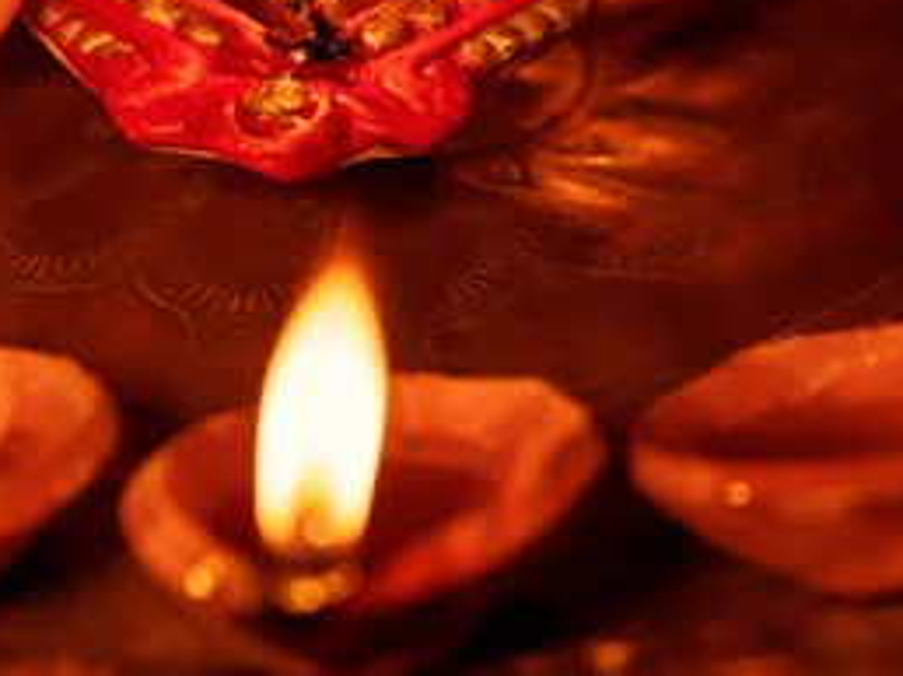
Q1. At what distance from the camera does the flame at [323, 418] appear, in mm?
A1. 446

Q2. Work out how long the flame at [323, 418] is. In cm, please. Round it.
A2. 3

